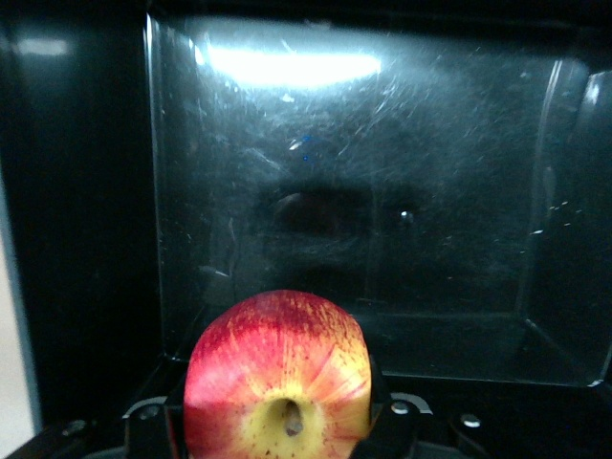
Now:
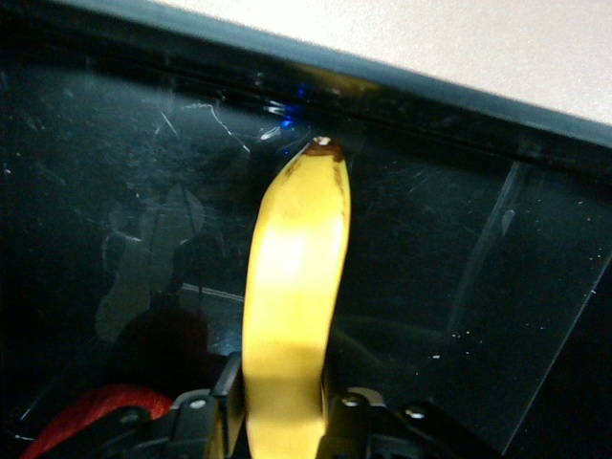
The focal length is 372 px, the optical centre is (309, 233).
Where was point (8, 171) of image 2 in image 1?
[163, 112]
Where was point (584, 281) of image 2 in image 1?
out of view
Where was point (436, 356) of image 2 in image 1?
[539, 232]
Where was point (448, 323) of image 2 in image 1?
[547, 197]
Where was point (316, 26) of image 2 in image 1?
out of view
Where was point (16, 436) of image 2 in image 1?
[173, 358]
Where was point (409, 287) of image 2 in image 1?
[506, 166]
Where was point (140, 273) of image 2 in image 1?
[270, 186]
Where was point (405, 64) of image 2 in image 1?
out of view
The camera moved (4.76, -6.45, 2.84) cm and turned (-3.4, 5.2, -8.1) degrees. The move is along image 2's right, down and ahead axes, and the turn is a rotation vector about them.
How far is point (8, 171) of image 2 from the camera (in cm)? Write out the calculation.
Same point in image 1: (163, 112)
Lens distortion: small
With the camera's turn undone = (163, 112) rotated by (3.4, -5.2, 8.1) degrees = (140, 58)
Disparity in x = 140 − 8 = 132 px
Pixels from centre = 140 − 309 = -169 px
Depth = (focal length × move right − pixels from centre × move ahead) / disparity = (372 × 4.76 − (-169) × 2.84) / 132 = (1770.72 − (-479.96)) / 132 = 2250.68 / 132 = 17.1 cm
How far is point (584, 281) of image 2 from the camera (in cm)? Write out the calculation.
Same point in image 1: out of view, so can't triangulate
Estimated depth ≈ 19.2 cm
